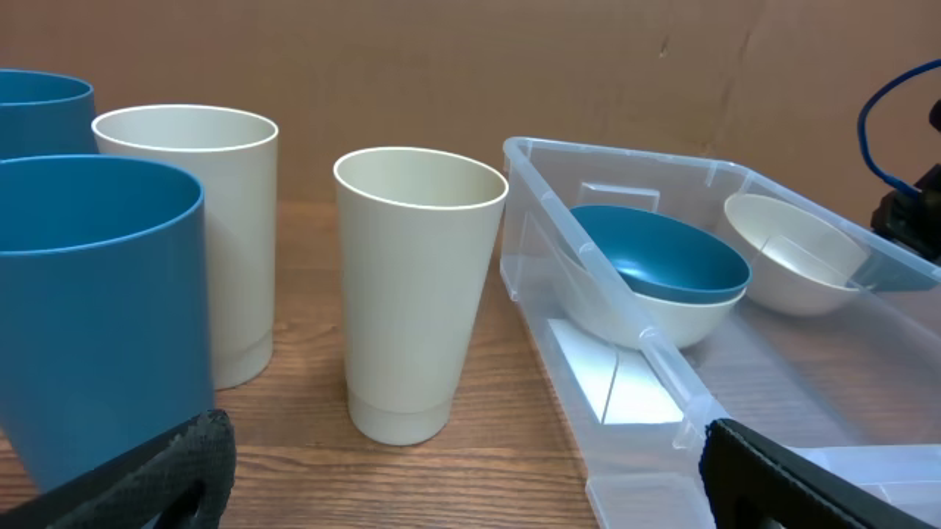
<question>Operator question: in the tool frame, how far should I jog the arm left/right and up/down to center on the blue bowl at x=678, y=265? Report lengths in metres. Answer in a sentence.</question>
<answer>The in-plane displacement from the gripper axis to the blue bowl at x=678, y=265 amounts to 0.204 metres right and 0.135 metres down.</answer>
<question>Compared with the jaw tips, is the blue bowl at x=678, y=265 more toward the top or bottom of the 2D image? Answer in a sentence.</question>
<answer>The blue bowl at x=678, y=265 is closer to the top edge than the jaw tips.</answer>
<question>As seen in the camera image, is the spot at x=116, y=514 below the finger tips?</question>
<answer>Yes.</answer>
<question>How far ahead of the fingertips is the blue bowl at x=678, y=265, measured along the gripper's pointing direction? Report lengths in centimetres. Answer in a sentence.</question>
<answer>Depth-wise, along the approach, the blue bowl at x=678, y=265 lies in front of the fingers by 35.5 centimetres.</answer>
